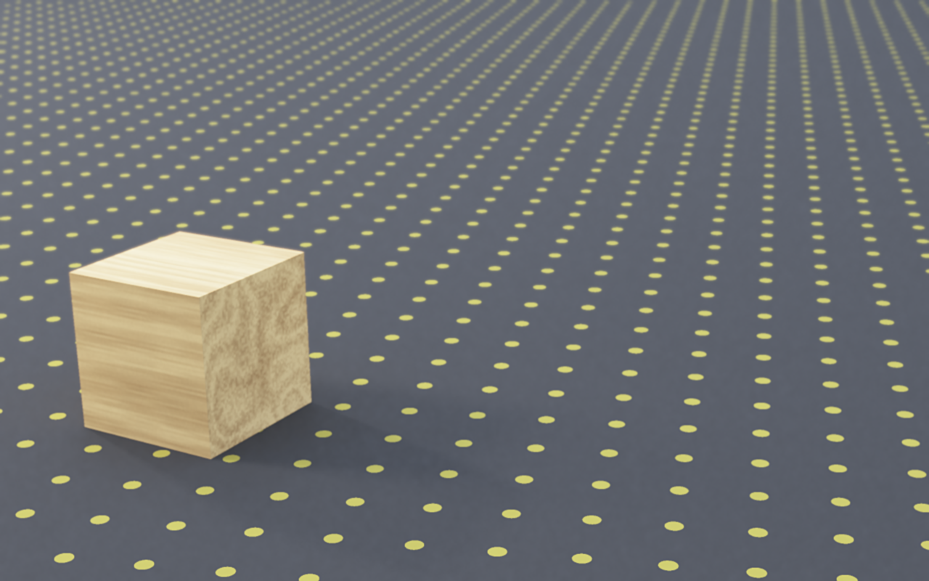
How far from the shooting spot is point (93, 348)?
0.373 meters

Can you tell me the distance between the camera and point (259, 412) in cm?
37.7

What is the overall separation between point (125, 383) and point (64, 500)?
38 mm

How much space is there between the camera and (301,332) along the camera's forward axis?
387 millimetres

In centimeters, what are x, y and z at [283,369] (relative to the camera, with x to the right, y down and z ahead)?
(-4.6, 2.0, 38.3)

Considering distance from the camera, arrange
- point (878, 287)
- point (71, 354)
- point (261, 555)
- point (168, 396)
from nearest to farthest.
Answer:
point (261, 555) < point (168, 396) < point (71, 354) < point (878, 287)

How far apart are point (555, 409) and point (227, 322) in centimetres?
8.8

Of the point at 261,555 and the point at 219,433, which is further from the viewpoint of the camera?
the point at 219,433

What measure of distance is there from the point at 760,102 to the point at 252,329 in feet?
1.499

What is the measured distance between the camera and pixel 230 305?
1.182 ft

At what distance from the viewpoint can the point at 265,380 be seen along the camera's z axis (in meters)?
0.377

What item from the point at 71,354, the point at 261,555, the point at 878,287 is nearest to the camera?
the point at 261,555

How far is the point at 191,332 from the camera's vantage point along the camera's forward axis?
1.161ft

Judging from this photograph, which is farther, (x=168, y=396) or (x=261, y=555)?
(x=168, y=396)

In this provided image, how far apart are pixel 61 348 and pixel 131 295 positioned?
87 mm

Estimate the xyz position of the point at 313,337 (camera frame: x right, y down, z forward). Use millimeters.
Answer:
(-44, 14, 443)

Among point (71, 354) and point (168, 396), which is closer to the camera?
point (168, 396)

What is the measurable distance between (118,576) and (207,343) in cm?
6.6

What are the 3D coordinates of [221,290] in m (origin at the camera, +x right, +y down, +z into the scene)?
(-0.057, 0.000, 0.356)

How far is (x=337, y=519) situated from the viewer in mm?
331

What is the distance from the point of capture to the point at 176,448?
367 mm

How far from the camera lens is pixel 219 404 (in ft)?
1.188

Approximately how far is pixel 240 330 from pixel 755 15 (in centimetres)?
77.1
